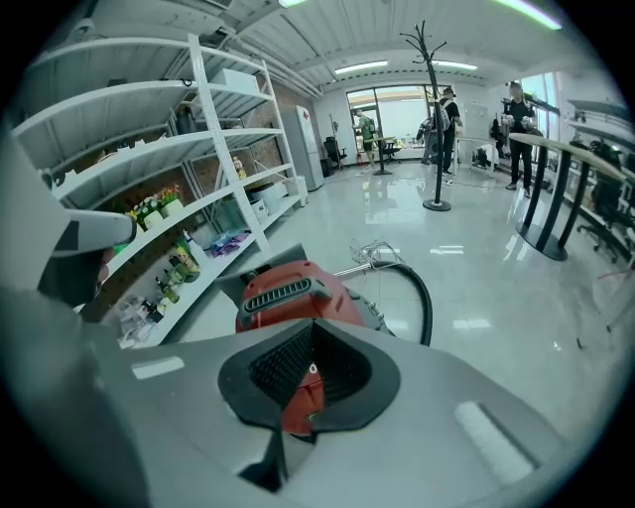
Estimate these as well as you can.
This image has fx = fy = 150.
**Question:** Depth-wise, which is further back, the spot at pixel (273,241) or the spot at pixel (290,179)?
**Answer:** the spot at pixel (290,179)

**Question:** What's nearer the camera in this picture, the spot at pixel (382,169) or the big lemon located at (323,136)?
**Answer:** I can't spot any big lemon.

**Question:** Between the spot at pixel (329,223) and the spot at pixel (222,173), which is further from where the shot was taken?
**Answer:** the spot at pixel (329,223)

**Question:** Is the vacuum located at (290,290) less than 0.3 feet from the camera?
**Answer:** no

